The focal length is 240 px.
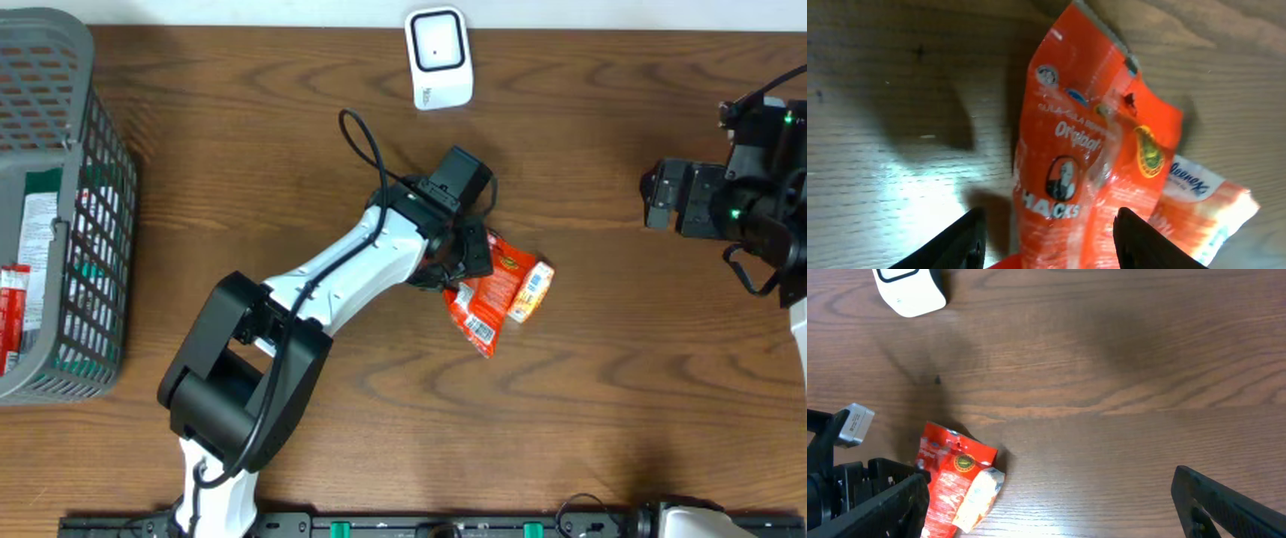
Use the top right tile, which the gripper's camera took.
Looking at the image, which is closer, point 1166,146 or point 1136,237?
point 1136,237

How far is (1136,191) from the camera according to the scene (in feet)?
0.38

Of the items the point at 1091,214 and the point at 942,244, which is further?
the point at 1091,214

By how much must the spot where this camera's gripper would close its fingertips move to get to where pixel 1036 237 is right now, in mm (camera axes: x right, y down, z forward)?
(-4, 6, -1)

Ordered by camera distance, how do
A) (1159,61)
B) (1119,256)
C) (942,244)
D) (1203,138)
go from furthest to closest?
(1203,138) → (1159,61) → (1119,256) → (942,244)

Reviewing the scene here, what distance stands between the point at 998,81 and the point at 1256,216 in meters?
0.29

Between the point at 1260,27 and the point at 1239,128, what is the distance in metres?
0.07

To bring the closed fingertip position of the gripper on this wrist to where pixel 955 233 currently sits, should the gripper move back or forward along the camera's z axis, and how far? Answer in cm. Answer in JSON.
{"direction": "back", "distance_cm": 2.4}

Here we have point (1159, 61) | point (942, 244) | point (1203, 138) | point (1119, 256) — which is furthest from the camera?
point (1203, 138)

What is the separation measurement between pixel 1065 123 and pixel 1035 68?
25 mm

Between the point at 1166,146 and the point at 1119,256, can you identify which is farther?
the point at 1166,146

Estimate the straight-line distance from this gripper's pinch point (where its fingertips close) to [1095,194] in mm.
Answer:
23

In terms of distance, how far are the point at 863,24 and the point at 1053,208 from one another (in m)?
0.09

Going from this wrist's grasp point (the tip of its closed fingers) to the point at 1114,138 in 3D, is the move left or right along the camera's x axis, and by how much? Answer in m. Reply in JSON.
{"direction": "right", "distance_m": 0.029}

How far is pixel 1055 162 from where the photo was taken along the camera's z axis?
0.299 feet

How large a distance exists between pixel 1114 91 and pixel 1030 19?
48mm

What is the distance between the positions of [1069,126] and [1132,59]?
6.0 centimetres

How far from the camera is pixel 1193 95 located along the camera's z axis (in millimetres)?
152

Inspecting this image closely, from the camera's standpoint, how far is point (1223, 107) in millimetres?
166

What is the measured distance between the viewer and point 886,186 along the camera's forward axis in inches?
4.10

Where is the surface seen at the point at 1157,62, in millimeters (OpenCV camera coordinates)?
(60, -40, 133)

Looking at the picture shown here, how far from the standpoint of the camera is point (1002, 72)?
10.5 cm

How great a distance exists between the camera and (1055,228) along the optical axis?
0.308 feet

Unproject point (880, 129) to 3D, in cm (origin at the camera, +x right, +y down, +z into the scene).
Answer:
(-6.7, -0.2, 9.6)

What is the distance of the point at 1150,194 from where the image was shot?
122 mm

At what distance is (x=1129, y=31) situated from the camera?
0.395 ft

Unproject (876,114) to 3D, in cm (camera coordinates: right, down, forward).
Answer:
(-6.7, -0.8, 9.4)
